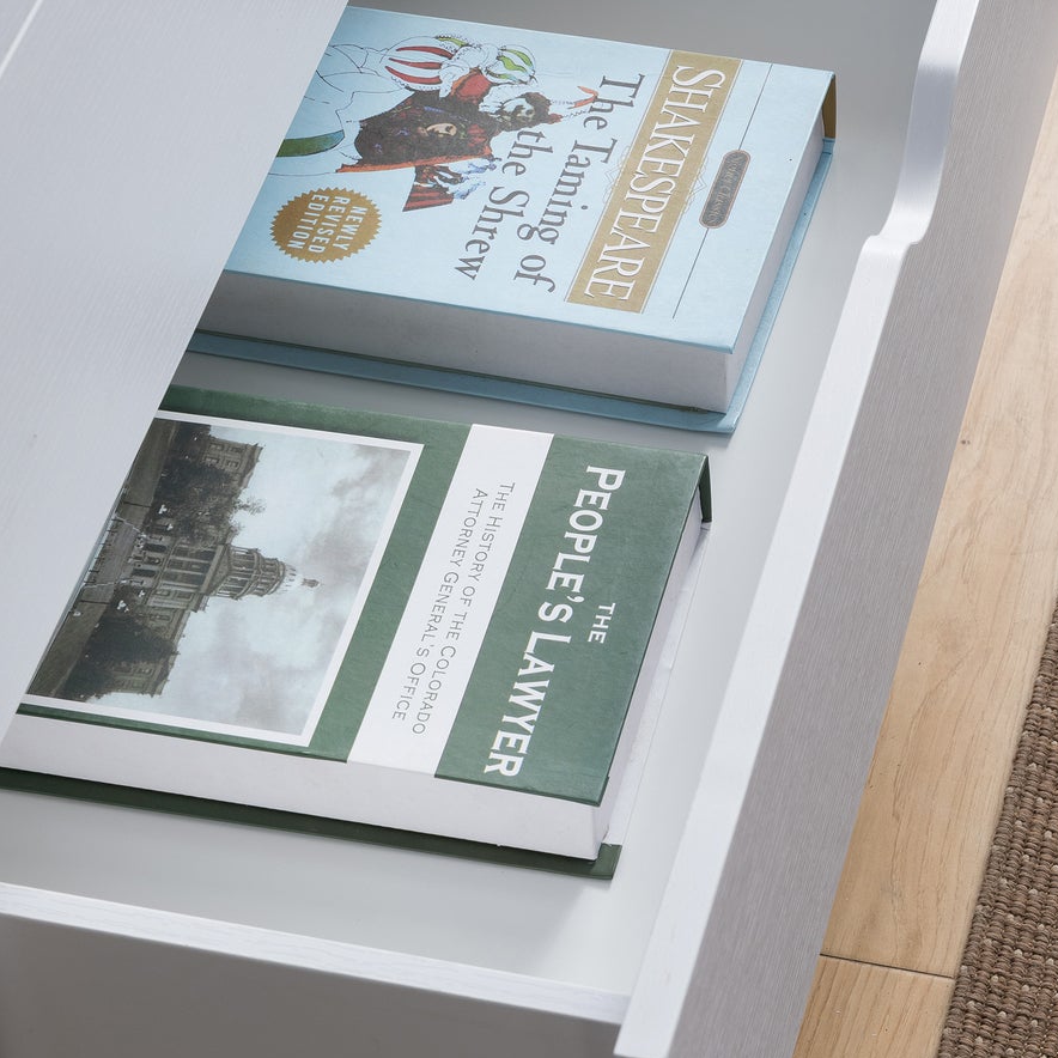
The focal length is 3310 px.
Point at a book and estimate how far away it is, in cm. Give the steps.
Pixel: (371, 619)
Opposite edges: (54, 634), (676, 603)
Apparent span = √((676 - 54)² + (634 - 603)²) = 623 px
Actual span ≈ 21.7 cm
Distance from the camera = focal length · actual span / apparent span = 3310 · 21.7 / 623 = 115.3 cm
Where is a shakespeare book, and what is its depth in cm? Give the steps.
Pixel: (529, 210)
Opposite edges: (249, 214), (804, 194)
Apparent span = √((804 - 249)² + (214 - 194)²) = 555 px
Actual span ≈ 21.7 cm
Distance from the camera = focal length · actual span / apparent span = 3310 · 21.7 / 555 = 129.4 cm
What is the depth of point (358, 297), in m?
1.264
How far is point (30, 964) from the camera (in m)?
1.017
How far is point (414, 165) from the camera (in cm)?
131.8
